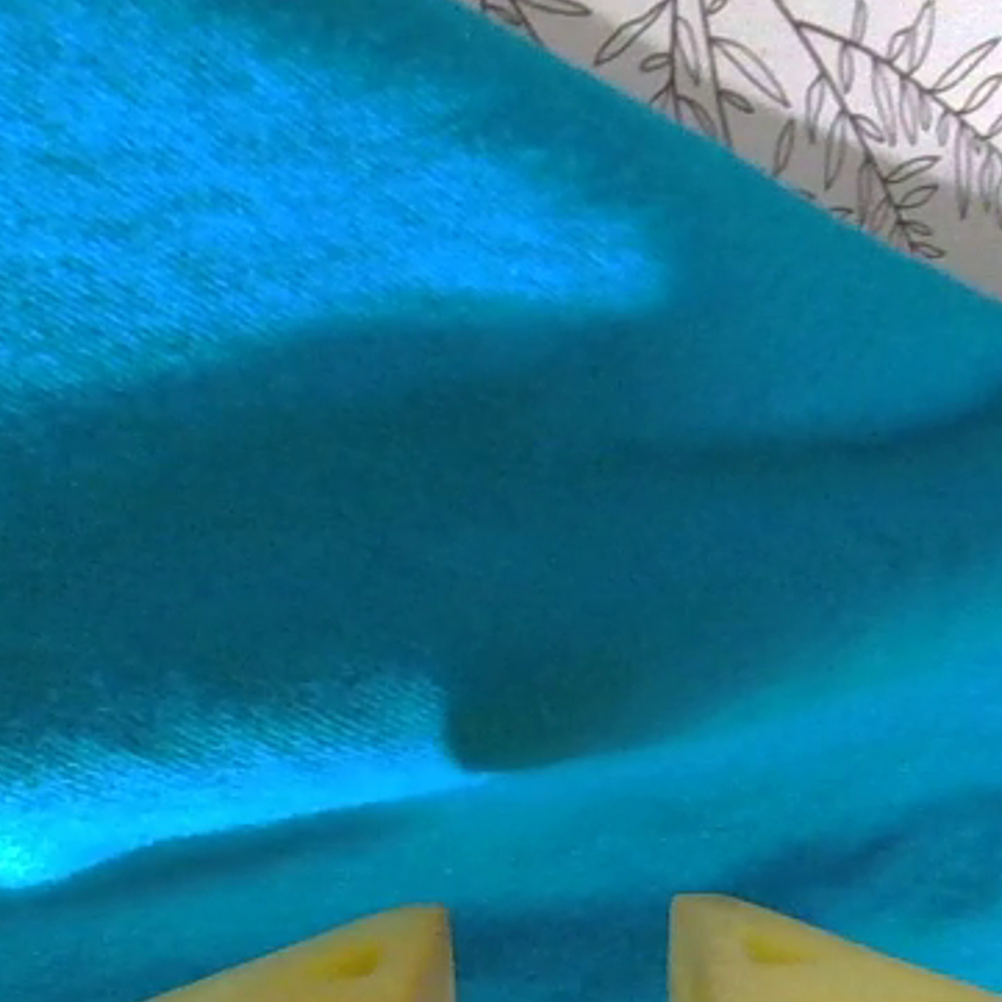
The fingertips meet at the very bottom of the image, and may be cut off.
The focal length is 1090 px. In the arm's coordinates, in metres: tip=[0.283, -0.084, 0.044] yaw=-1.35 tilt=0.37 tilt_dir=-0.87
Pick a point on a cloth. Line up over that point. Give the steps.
Cloth: pixel (478, 448)
Going straight down, the gripper lands at: (509, 861)
Offset right in the image ≈ -0.002 m
Offset up in the image ≈ 0.042 m
Image right, in the arm's axes = (cos(yaw), sin(yaw)) = (cos(-1.35), sin(-1.35)) = (0.219, -0.976)
Image up, in the arm's axes = (-sin(yaw), cos(yaw)) = (0.976, 0.219)
Move = offset right × image right + offset up × image up = -0.002 × (0.219, -0.976) + 0.042 × (0.976, 0.219) = (0.041, 0.011) m
Goal = tip + move = (0.283, -0.084) + (0.041, 0.011) = (0.324, -0.073) m
Distance to move = √(0.041² + 0.011²) = 0.042 m
Lined up before the move (within 0.02 m)? 0.042 ≥ 0.02, so no
